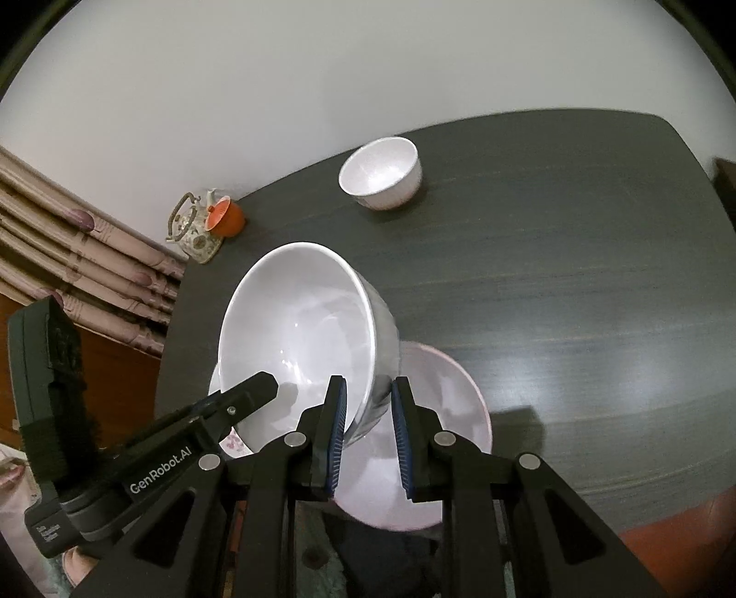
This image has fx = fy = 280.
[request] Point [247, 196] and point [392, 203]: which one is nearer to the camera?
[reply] point [392, 203]
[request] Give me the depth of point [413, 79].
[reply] about 327 mm
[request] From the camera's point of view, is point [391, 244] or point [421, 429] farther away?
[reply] point [391, 244]
